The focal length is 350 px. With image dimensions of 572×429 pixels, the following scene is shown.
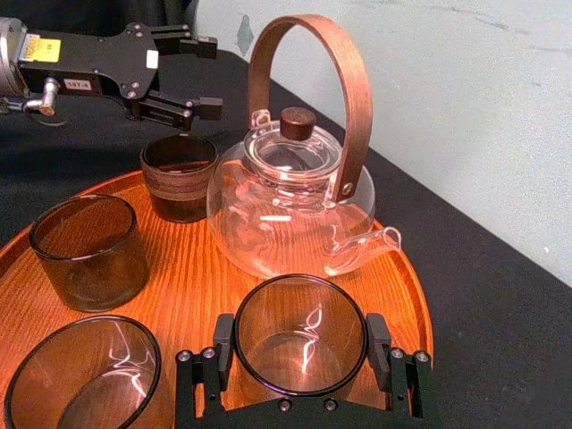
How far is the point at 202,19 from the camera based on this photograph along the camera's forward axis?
86.6 cm

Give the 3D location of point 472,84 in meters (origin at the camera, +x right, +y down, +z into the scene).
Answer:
(0.183, -0.135, 0.347)

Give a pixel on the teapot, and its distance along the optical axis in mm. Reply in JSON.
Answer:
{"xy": [286, 206], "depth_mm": 252}

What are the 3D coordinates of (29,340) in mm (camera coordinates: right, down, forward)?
(-173, 81, 234)

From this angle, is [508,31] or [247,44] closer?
[508,31]

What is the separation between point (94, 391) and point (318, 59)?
50.5cm

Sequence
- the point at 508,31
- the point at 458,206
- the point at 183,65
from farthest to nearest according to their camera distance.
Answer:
the point at 183,65, the point at 458,206, the point at 508,31

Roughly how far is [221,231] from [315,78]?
0.375 metres

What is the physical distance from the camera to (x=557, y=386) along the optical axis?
245mm

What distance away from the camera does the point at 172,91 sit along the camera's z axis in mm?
580

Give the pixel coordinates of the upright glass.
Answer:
[299, 326]

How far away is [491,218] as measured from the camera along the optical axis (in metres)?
0.370

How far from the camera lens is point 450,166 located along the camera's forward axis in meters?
0.395

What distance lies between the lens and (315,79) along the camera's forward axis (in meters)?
0.560

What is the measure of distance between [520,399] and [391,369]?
15.3 centimetres

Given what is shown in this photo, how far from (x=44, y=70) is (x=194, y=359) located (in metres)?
0.250

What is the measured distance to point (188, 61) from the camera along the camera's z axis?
2.309 ft

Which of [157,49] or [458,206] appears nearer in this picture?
[157,49]

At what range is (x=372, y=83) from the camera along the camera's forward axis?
0.459 m
